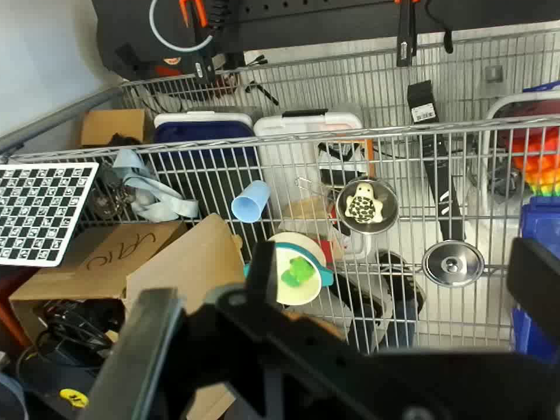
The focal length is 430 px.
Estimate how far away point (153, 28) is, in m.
0.543
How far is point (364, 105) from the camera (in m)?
1.272
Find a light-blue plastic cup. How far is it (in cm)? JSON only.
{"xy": [251, 203], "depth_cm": 68.3}
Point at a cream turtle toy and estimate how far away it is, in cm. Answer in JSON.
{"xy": [363, 206], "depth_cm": 66.3}
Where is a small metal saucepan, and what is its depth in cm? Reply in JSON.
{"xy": [389, 201], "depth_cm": 65.3}
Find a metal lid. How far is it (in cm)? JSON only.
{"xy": [440, 265], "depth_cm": 71.2}
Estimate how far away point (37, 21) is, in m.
1.165
